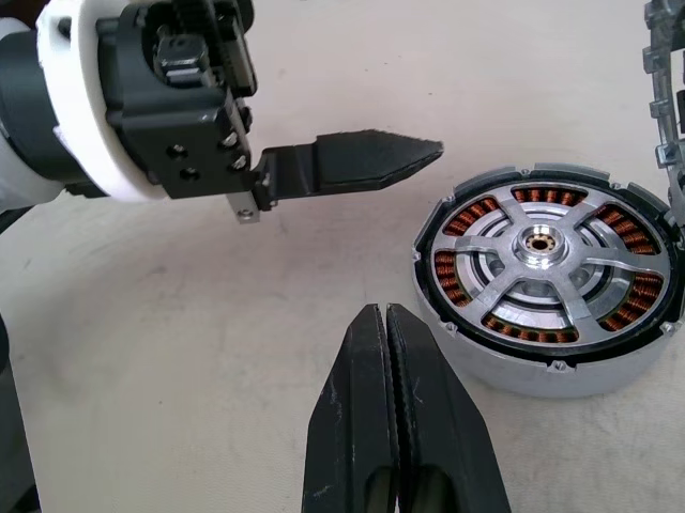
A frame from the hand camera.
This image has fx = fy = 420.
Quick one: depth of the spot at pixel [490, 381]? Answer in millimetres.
142mm
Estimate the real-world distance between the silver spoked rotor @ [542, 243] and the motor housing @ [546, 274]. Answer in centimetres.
1.4cm
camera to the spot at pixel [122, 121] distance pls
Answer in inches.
4.2in
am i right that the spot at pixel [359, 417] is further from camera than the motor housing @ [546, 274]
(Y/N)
N
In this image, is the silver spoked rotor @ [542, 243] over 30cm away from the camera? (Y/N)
N
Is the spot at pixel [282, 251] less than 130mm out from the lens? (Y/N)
N
